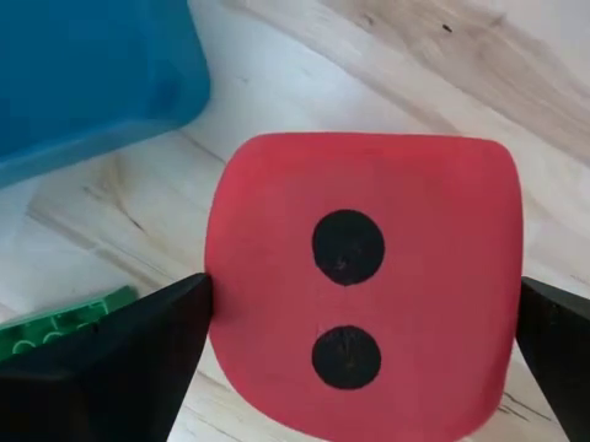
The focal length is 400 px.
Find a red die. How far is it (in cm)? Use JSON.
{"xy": [360, 283], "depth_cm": 9.8}
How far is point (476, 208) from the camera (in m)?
0.092
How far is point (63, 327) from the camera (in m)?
0.180
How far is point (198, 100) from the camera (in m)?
0.158
